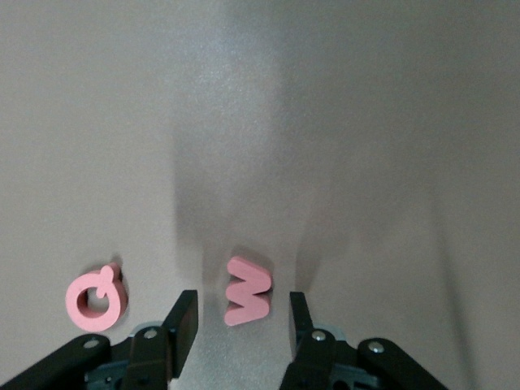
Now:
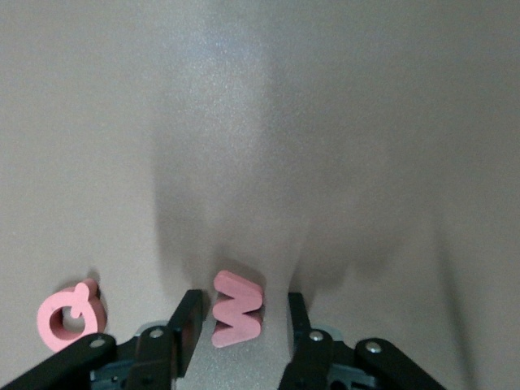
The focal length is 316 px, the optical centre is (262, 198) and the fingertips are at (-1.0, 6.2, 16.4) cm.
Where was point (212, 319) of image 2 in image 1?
[225, 300]
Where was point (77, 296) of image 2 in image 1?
[102, 278]
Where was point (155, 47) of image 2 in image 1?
[177, 54]
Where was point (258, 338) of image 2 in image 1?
[267, 318]
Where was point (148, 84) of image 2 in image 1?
[169, 87]
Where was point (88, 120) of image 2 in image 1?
[115, 119]
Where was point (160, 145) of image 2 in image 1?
[180, 142]
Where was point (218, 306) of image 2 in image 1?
[231, 288]
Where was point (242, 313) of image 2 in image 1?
[252, 294]
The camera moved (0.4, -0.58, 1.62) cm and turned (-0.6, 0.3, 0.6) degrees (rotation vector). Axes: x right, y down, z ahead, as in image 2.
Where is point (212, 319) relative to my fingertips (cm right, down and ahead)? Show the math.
Same point in image 1: (225, 300)
Lens distortion: small
Without the rotation = (225, 300) rotated by (0.6, -0.3, -0.6) degrees = (224, 297)
Parallax in y = 297 - 319 = -22 px
Pixels from centre = 297 - 198 = 99 px
Depth = (focal length × move down - pixels from centre × move ahead) / parallax = (316 × (-0.58) - 99 × 1.62) / (-22) = (-183.28 - 160.38) / (-22) = -343.66 / (-22) = 15.6 cm
Right of the camera = (x - centre x) × depth / focal length = (212 - 262) × 15.6 / 316 = -2.5 cm
Down from the camera = (y - centre y) × depth / focal length = (319 - 198) × 15.6 / 316 = 6.0 cm
From the fingertips = (right, down, depth) - fingertips = (-2.5, 6.0, 15.6) - (-1.0, 6.2, 16.4) = (-1.5, -0.2, -0.8) cm
Would the fingertips close on that exact spot? yes
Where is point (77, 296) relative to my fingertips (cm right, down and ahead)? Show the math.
Same point in image 1: (102, 278)
Lens distortion: small
Without the rotation = (102, 278) rotated by (0.6, -0.3, -0.6) degrees = (101, 276)
Parallax in x = 101 - 77 = 24 px
Pixels from centre = 101 - 262 = -161 px
Depth = (focal length × move right - pixels from centre × move ahead) / parallax = (316 × 0.4 - (-161) × 1.62) / 24 = (126.4 - (-260.82)) / 24 = 387.22 / 24 = 16.1 cm
Right of the camera = (x - centre x) × depth / focal length = (77 - 262) × 16.1 / 316 = -9.4 cm
Down from the camera = (y - centre y) × depth / focal length = (296 - 198) × 16.1 / 316 = 5.0 cm
From the fingertips = (right, down, depth) - fingertips = (-9.4, 5.0, 16.1) - (-1.0, 6.2, 16.4) = (-8.4, -1.2, -0.3) cm
Would the fingertips close on that exact spot? no
